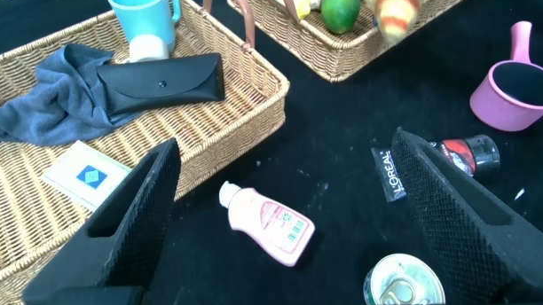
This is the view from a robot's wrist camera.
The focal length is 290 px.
Q: For this image, determine the depth of the surface at (160, 232).
[a] 9.8 centimetres
[b] 16.3 centimetres
A: [a]
Q: Which object has the greater depth, the surface at (158, 141) or the surface at (261, 262)?
[a] the surface at (158, 141)
[b] the surface at (261, 262)
A: [a]
Q: What depth would a depth sensor at the camera report for the surface at (423, 175)?
[a] 15.6 centimetres
[b] 6.5 centimetres
[c] 24.2 centimetres
[d] 10.1 centimetres
A: [d]
